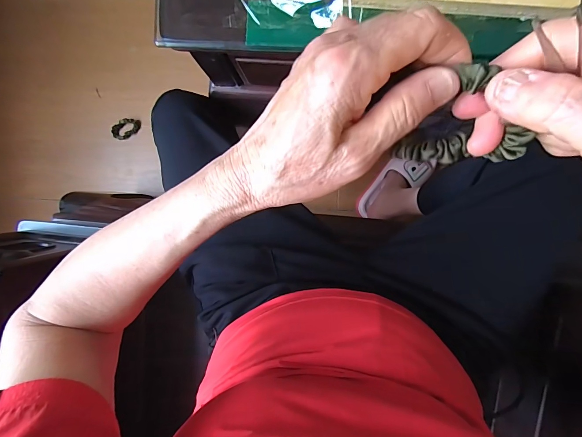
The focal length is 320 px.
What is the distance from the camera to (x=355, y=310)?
321 millimetres

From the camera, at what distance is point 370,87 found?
0.14 m

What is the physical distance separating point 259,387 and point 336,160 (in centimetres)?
17.9

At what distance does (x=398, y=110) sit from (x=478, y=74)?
0.126 feet

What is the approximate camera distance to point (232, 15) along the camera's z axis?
305 millimetres

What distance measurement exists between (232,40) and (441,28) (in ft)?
0.74

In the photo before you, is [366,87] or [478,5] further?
[478,5]

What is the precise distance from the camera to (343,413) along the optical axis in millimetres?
213

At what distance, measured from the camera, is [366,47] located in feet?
0.46

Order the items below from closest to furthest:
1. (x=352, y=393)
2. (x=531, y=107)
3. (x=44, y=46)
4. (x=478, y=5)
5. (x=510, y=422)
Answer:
(x=531, y=107) < (x=352, y=393) < (x=478, y=5) < (x=510, y=422) < (x=44, y=46)

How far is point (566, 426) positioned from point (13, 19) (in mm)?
1527

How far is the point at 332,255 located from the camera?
1.383 feet

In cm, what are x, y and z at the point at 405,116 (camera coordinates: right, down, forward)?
(5.4, -4.8, 15.6)

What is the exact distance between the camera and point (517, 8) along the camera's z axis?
0.916 ft

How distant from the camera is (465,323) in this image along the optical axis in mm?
386

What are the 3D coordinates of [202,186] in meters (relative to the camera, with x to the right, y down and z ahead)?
(-0.052, -0.018, 0.183)

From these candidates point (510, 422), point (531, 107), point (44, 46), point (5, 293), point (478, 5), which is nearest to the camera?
point (531, 107)

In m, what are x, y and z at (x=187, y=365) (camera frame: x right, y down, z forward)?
(-0.206, 0.292, 0.605)

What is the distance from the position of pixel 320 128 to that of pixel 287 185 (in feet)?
0.11

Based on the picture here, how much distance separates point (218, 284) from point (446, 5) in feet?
1.21

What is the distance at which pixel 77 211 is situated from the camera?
66.3 cm

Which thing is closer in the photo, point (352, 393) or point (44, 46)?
point (352, 393)

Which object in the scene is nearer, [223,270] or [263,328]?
[263,328]
